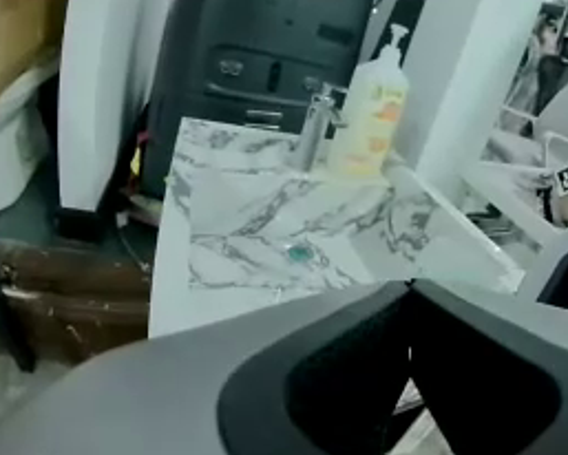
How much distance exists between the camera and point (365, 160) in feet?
2.026

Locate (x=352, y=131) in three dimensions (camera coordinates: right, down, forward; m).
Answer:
(0.118, -0.170, 0.584)

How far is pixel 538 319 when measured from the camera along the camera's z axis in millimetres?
69

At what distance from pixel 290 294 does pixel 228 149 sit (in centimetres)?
27.8

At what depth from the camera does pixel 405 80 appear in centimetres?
53.3

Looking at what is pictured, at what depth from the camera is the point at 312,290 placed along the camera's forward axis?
0.586 m

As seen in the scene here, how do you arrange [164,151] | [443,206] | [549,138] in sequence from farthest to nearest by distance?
1. [549,138]
2. [164,151]
3. [443,206]

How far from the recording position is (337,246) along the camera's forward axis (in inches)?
27.40

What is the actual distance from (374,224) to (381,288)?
63.2 cm

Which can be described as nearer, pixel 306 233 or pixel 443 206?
pixel 443 206

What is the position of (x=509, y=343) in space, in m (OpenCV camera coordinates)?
(0.045, 0.028, 0.063)

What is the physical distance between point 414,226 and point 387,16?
35.54 inches

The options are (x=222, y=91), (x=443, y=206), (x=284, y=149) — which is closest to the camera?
(x=443, y=206)

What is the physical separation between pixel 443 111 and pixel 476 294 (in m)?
0.727

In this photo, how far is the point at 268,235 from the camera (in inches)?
26.58

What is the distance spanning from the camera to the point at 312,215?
2.192ft

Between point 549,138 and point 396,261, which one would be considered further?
point 549,138

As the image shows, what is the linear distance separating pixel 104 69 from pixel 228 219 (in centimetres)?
51.4

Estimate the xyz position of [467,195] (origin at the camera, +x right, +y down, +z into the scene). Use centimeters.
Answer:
(51.9, -6.8, 87.8)

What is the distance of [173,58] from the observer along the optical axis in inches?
33.01

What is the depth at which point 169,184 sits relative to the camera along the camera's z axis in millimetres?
442

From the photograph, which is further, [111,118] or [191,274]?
[111,118]

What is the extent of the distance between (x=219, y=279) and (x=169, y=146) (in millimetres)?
526
